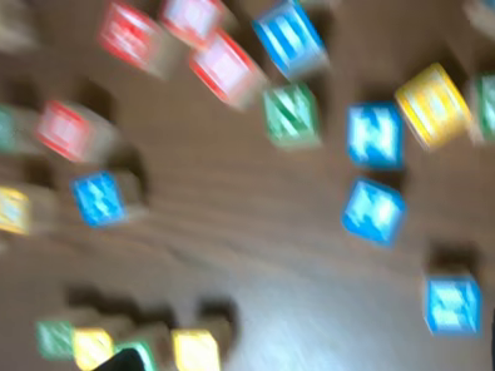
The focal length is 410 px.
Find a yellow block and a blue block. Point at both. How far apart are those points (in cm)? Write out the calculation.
Yellow block: at (430, 100), depth ≈ 23.4 cm
Blue block: at (282, 26), depth ≈ 24.2 cm
Gap across the image ≈ 9.8 cm
Depth gap = 24.2 - 23.4 = 0.8 cm
Total distance = √(gap across the image² + depth gap²) = √(9.8² + 0.8²) = 9.8 cm
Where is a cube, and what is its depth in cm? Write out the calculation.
Location: (375, 119)
Edge pixels: (349, 135), (401, 135)
Apparent size = 401 - 349 = 52 px
Actual size ≈ 3.1 cm
Depth = focal length × actual size / apparent size = 410 × 3.1 / 52 = 24.4 cm
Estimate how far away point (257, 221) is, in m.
0.293
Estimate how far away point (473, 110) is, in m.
0.239
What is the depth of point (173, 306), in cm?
31.4
